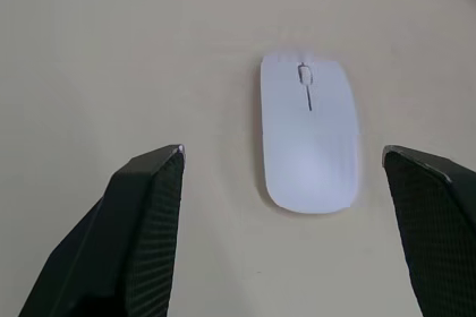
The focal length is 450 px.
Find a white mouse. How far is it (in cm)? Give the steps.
Pixel: (311, 133)
Opposite edges: (263, 135), (359, 130)
Size in the image = sqrt((359 - 263)^2 + (135 - 130)^2) = 96 px
Real size ≈ 5.3 cm
Depth = focal length * real size / size in the image = 450 * 5.3 / 96 = 24.8 cm
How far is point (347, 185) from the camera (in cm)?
23.1
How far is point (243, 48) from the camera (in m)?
0.29
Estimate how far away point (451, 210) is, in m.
0.07
